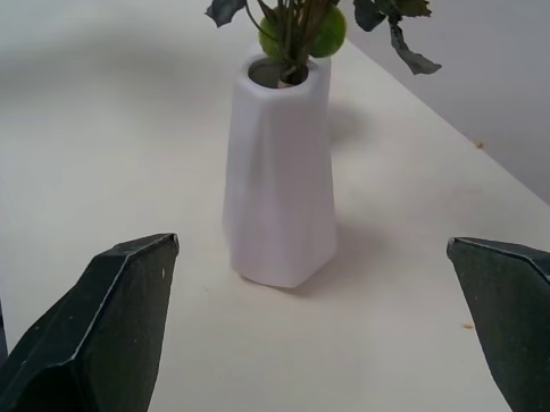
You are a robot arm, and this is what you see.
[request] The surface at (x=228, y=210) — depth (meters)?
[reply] around 0.288 m
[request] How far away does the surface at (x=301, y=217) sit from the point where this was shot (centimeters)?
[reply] around 26.4 cm
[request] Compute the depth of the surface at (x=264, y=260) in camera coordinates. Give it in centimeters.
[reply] around 28.7 cm
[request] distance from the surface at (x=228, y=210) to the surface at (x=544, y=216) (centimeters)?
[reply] around 26.5 cm
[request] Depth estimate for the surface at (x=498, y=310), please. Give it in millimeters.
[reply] around 84 mm
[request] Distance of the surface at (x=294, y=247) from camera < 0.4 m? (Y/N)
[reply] Y
